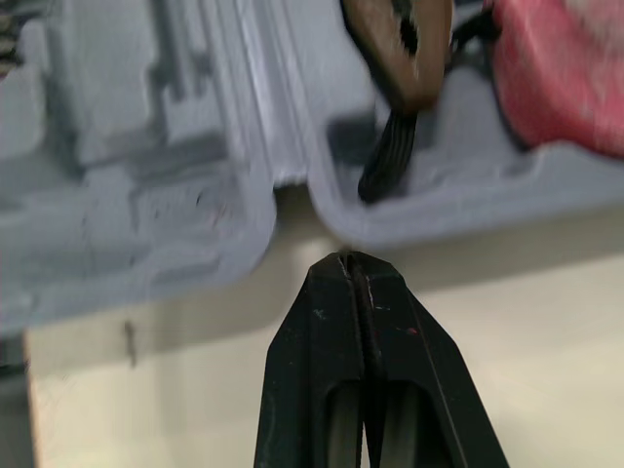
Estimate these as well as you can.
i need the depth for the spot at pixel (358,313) 7 centimetres.
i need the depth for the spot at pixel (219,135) 9 centimetres.
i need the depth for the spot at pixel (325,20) 9 centimetres.
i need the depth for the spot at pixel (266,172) 9 centimetres.
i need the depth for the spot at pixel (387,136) 9 centimetres.
